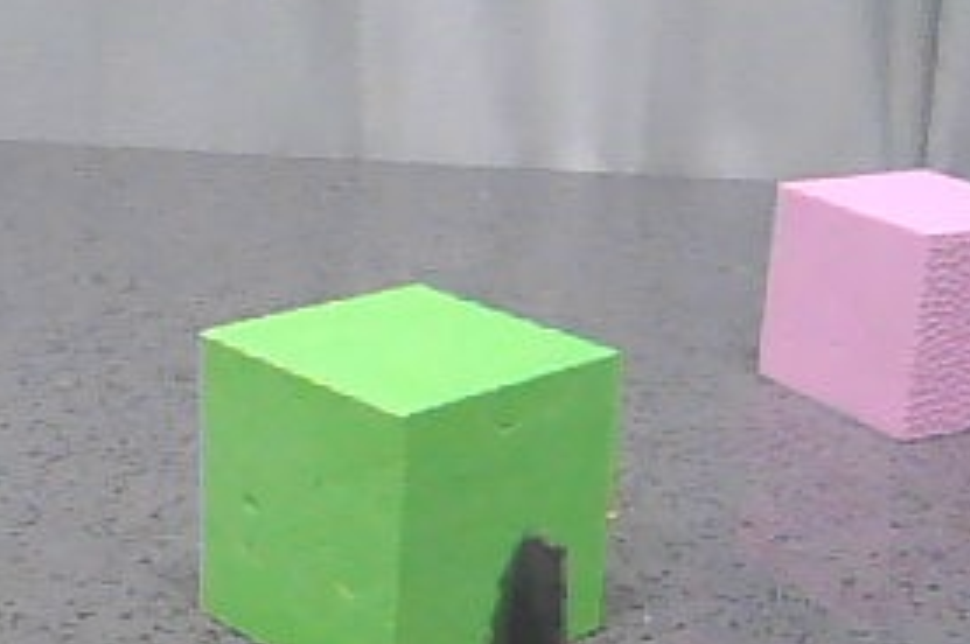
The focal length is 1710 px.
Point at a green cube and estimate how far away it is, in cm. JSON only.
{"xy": [390, 435], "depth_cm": 30.5}
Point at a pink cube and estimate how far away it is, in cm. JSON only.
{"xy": [919, 285], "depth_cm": 46.4}
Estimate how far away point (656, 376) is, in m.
0.524
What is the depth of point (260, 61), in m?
0.781
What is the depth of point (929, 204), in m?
0.493
